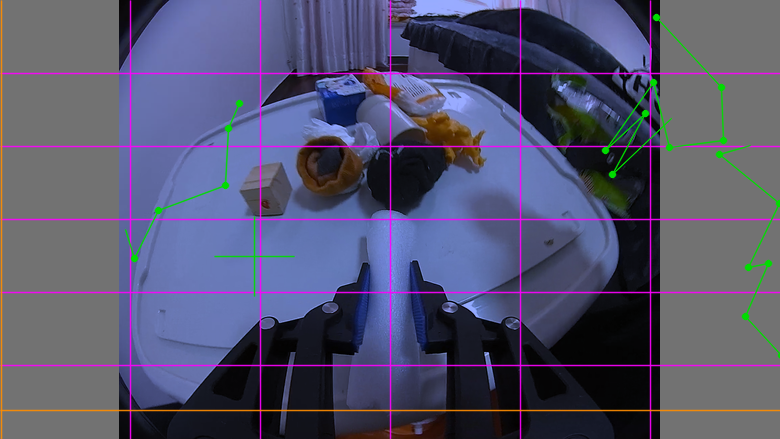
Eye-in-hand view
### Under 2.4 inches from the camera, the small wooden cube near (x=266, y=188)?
Nope.

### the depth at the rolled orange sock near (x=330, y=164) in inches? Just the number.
6.0

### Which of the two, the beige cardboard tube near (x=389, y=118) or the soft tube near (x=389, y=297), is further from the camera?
beige cardboard tube

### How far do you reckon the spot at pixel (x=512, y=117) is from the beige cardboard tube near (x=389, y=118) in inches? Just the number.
9.3

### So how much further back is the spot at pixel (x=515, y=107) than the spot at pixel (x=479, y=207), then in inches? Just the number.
6.6

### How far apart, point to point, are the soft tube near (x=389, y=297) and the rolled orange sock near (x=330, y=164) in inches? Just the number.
4.2

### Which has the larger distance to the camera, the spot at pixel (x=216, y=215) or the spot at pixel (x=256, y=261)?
spot at pixel (x=216, y=215)

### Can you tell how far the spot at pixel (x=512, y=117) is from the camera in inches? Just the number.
11.0

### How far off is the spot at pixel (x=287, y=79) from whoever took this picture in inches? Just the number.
50.1

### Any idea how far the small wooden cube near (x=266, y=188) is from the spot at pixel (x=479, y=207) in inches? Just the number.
7.3

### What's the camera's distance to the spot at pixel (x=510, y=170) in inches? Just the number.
8.2

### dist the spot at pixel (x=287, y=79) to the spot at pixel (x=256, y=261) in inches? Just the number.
70.9

